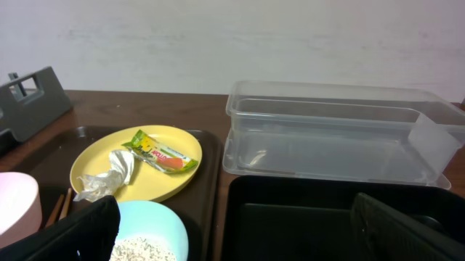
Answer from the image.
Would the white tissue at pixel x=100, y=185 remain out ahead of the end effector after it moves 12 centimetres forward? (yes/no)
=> Yes
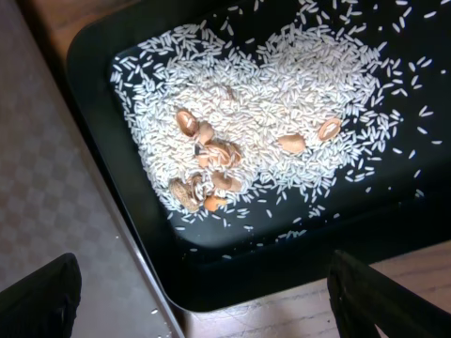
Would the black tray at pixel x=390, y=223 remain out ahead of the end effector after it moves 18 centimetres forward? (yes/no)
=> No
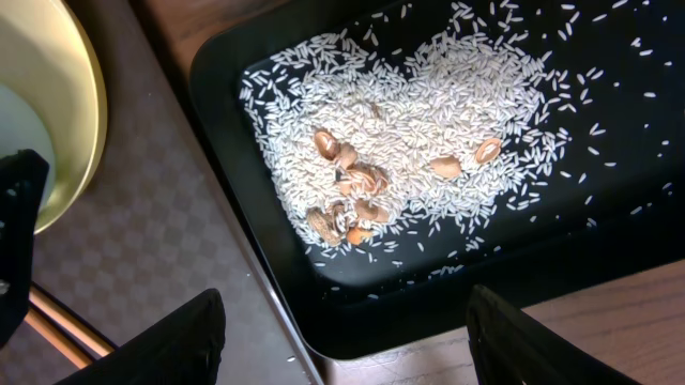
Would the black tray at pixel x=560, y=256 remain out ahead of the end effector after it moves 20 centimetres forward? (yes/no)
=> No
